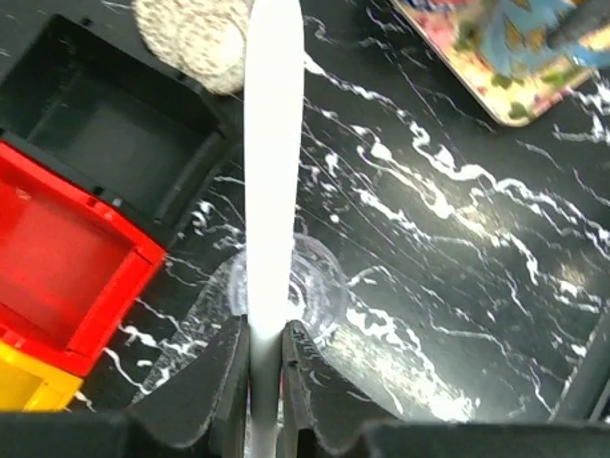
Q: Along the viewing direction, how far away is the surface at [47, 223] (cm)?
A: 44.4
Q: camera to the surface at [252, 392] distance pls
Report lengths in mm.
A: 132
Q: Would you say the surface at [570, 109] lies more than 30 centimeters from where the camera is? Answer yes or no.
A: Yes
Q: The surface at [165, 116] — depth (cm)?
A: 48.1
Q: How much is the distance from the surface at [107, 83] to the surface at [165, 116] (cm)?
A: 6.4
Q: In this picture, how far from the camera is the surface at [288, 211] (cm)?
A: 13.5
